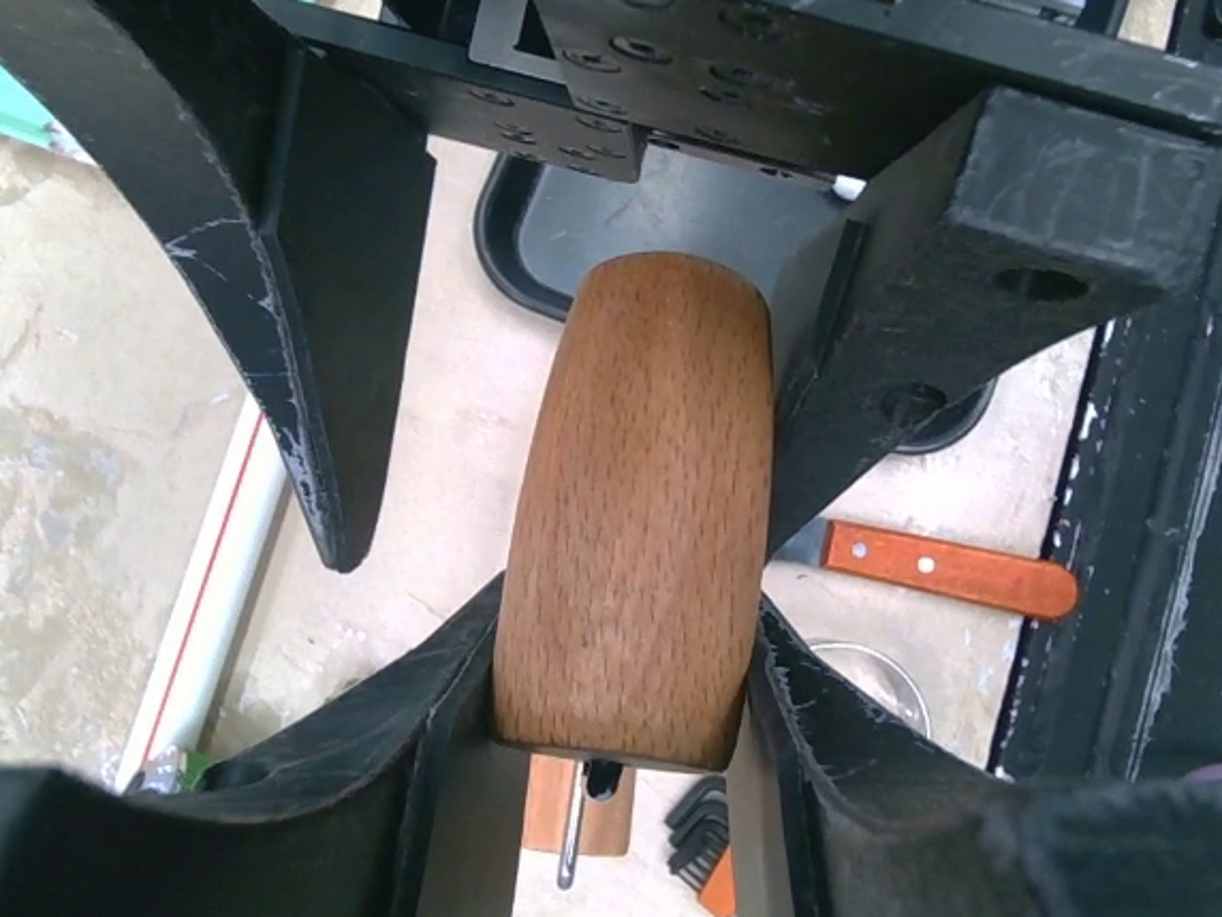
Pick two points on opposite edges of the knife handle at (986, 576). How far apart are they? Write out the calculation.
True size ≈ 11.5 cm
Endpoints: (827, 539), (1076, 598)
Size in the image = √((1076 − 827)² + (598 − 539)²) = 256 px
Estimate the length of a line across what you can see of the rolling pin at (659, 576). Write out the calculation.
True size ≈ 2.8 cm
Endpoints: (511, 552), (758, 592)
Size in the image = √((758 − 511)² + (592 − 552)²) = 250 px
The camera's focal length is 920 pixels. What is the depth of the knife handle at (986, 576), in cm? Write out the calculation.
Depth = focal length × true size ÷ size in the image = 920 × 11.5 ÷ 256 = 41.3 cm
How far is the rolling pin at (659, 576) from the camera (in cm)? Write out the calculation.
Depth = focal length × true size ÷ size in the image = 920 × 2.8 ÷ 250 = 10.3 cm
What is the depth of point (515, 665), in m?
0.097
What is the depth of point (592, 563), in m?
0.097
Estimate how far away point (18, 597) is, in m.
0.391
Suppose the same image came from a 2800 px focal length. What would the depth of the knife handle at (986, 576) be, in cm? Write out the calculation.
Depth = focal length × true size ÷ size in the image = 2800 × 11.5 ÷ 256 = 125.8 cm
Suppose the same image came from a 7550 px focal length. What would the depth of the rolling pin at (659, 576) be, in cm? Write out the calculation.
Depth = focal length × true size ÷ size in the image = 7550 × 2.8 ÷ 250 = 84.6 cm
